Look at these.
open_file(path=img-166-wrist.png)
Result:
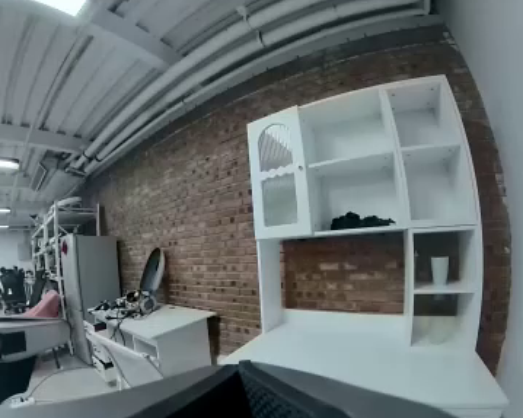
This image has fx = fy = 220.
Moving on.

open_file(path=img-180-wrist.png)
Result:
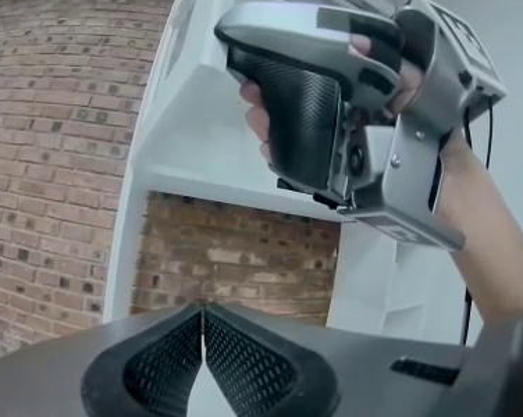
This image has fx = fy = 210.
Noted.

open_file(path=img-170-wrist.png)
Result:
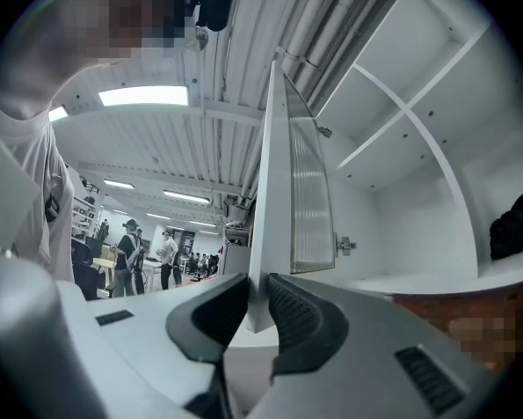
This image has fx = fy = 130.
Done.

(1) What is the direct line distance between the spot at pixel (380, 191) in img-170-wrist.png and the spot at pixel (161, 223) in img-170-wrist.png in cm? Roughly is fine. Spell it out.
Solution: four hundred forty-six centimetres
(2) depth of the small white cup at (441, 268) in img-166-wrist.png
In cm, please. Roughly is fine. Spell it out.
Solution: eighty centimetres
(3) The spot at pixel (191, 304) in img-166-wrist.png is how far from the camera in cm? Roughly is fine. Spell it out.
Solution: one hundred seventy-one centimetres
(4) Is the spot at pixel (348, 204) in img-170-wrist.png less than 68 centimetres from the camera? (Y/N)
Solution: Y
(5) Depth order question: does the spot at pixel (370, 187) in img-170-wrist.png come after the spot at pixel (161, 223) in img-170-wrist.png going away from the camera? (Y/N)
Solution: N
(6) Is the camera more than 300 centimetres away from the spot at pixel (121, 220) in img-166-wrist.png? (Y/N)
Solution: N
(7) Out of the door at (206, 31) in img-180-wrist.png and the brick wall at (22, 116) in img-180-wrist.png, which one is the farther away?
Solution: the brick wall
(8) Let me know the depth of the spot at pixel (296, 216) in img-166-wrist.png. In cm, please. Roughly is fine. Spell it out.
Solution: one hundred five centimetres
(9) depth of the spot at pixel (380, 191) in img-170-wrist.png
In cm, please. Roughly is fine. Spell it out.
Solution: forty-one centimetres
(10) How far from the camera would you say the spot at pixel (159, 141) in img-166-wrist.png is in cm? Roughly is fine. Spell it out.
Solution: two hundred seventeen centimetres
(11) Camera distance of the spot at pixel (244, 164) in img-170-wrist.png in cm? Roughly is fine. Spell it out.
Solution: two hundred thirty-eight centimetres
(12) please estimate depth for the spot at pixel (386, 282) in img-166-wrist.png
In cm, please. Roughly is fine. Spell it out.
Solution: one hundred nine centimetres
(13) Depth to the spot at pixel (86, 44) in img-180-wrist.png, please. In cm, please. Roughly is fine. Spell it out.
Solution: fifty-two centimetres
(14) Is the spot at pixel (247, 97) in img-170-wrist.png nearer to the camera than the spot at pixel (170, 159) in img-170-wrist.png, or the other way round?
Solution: the spot at pixel (247, 97) in img-170-wrist.png
